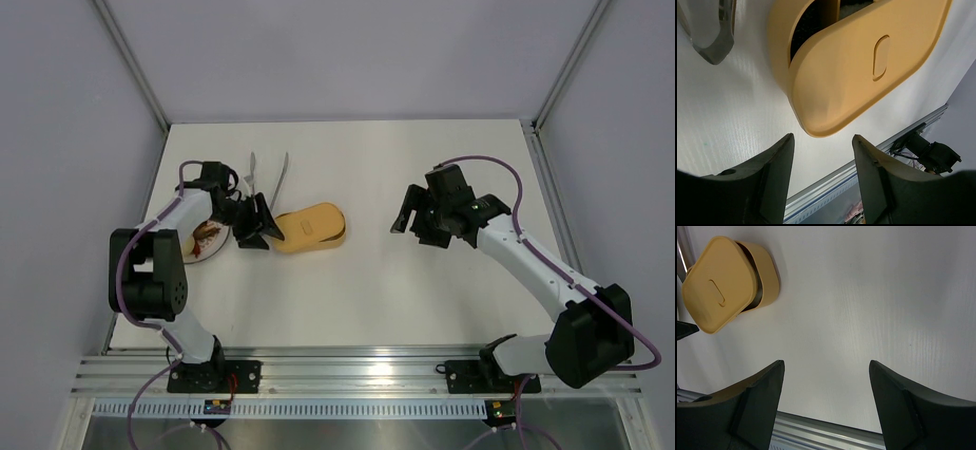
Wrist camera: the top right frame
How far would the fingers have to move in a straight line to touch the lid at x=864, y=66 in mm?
69 mm
